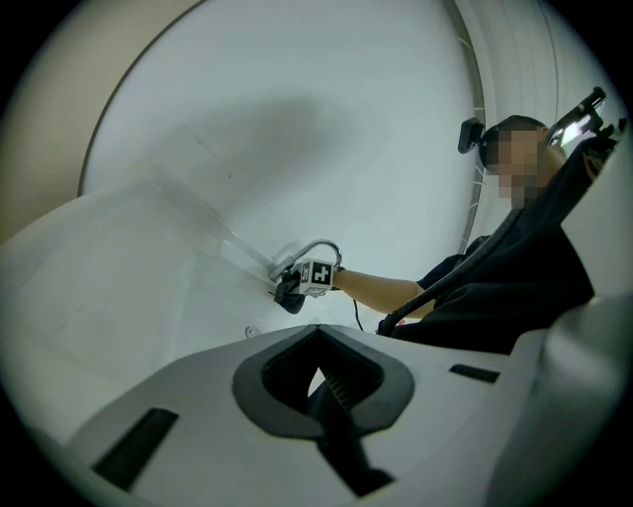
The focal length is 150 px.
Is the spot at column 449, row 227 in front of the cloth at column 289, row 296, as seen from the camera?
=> no
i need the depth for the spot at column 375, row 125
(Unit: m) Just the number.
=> 0.444
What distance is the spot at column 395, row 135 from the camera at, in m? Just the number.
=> 0.494
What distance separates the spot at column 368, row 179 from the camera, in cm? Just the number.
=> 56.5
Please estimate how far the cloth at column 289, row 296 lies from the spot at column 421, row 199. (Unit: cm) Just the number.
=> 93.5
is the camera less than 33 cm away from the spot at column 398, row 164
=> no
